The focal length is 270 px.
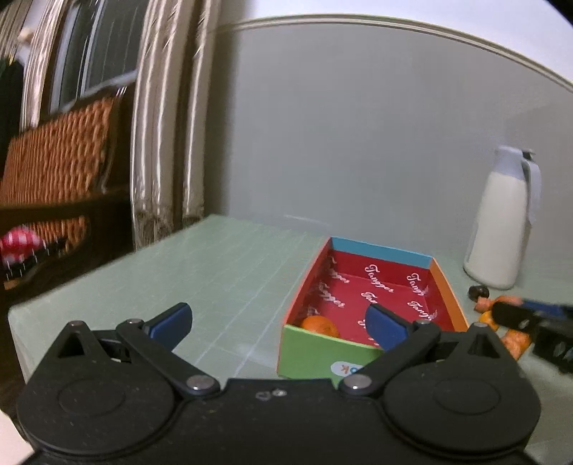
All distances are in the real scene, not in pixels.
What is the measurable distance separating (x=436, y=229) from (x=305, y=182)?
330 millimetres

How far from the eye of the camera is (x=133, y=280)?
33.0 cm

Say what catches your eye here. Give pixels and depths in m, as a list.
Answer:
- green gridded table (222, 261): 0.419 m
- wicker-backed chair (57, 168): 0.689 m
- box (315, 354): 0.186 m
- orange (319, 326): 0.223 m

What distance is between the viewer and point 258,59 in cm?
56.6

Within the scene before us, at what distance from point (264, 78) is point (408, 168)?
410 millimetres

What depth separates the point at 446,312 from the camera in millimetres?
253

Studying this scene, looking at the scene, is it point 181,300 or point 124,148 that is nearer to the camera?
point 181,300

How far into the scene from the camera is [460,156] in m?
0.476

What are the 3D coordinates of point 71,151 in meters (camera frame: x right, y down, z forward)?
(-0.705, -0.304, 0.652)

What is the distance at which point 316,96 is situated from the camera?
1.808 ft

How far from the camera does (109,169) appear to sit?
61.4 cm

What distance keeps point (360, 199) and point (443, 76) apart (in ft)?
1.212

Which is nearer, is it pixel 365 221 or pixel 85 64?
pixel 365 221

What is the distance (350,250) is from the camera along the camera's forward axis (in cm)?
39.6

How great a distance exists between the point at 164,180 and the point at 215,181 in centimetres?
15.7

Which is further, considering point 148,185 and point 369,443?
point 148,185

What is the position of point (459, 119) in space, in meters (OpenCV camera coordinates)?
(0.398, -0.275, 0.452)

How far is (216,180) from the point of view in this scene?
0.699 meters
